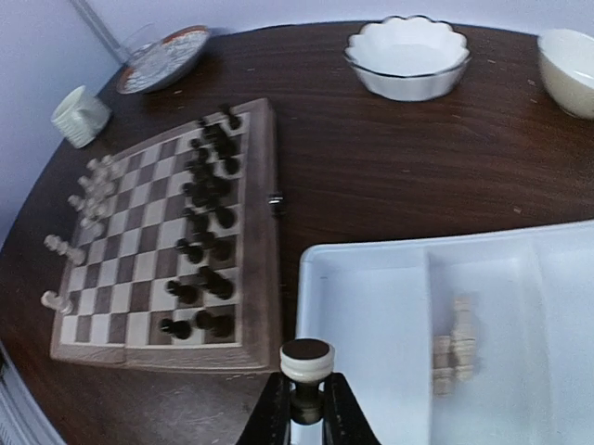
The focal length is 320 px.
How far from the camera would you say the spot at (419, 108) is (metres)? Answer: 0.305 m
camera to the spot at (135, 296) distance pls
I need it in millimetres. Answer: 264 mm
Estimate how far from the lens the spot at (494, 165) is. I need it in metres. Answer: 0.249 m
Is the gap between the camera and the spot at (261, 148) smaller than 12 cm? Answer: No
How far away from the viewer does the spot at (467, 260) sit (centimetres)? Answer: 21.1 cm
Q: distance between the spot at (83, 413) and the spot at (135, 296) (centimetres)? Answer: 16.5 cm
